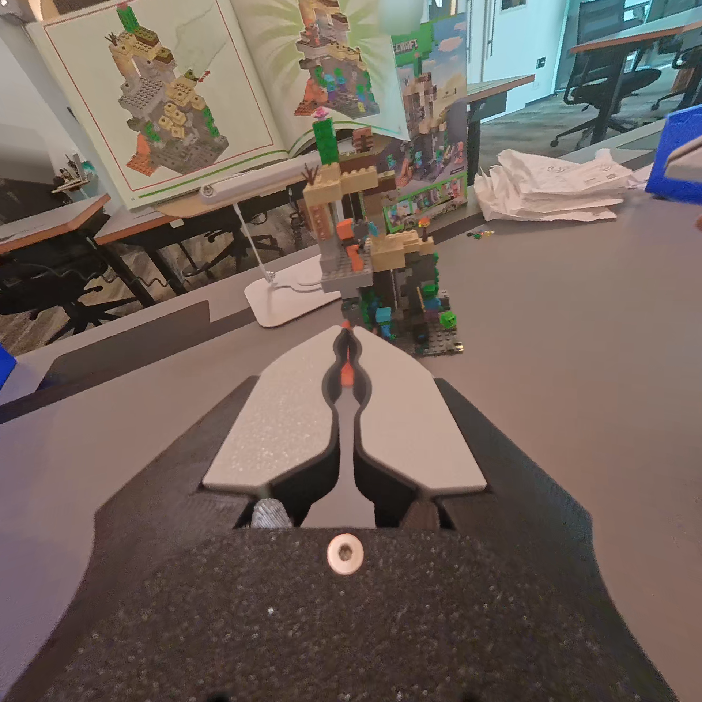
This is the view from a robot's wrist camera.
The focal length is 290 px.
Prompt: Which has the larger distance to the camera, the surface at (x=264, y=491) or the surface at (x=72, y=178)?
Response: surface at (x=72, y=178)

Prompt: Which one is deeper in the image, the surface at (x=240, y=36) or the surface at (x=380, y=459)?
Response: surface at (x=240, y=36)

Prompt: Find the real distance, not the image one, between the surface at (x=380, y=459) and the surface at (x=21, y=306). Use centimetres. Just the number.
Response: 244.7

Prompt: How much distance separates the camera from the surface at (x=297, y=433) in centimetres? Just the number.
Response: 7.5

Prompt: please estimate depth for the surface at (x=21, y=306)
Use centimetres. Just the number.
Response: 164.6

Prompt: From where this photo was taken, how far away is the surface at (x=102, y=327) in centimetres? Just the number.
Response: 53.4

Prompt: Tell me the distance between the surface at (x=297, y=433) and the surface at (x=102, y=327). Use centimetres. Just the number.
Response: 63.7

